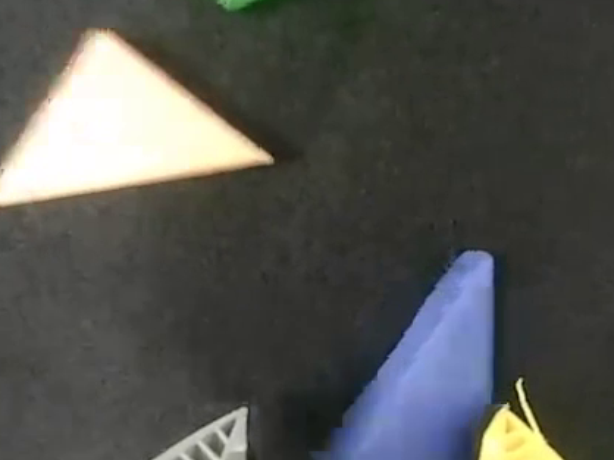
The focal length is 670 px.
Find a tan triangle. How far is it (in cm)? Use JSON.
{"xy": [116, 127], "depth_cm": 10.7}
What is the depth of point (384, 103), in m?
0.11
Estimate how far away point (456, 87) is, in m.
0.10
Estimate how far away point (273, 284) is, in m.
0.11
